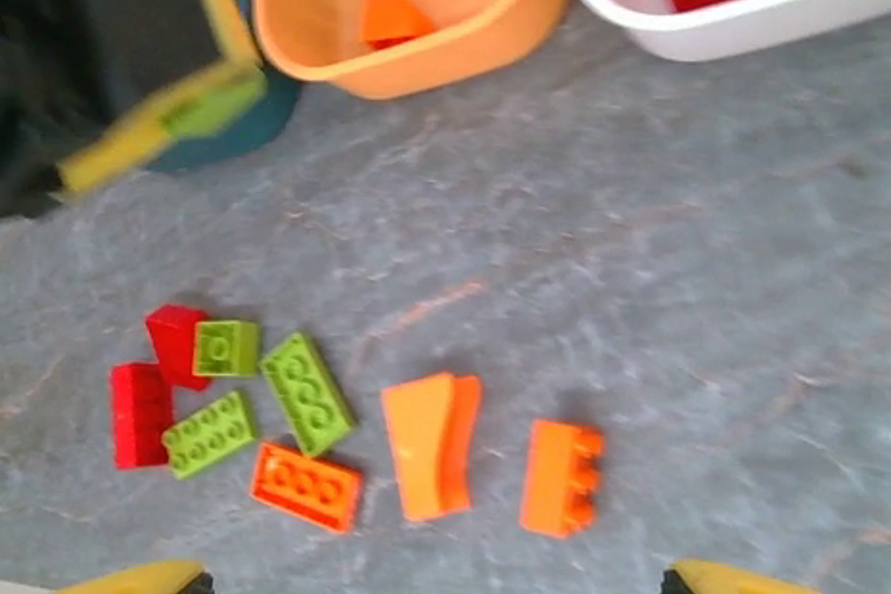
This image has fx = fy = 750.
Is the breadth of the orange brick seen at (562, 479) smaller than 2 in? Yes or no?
Yes

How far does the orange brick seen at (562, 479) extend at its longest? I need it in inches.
1.9 in

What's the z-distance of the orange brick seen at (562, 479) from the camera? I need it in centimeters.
32.3 cm

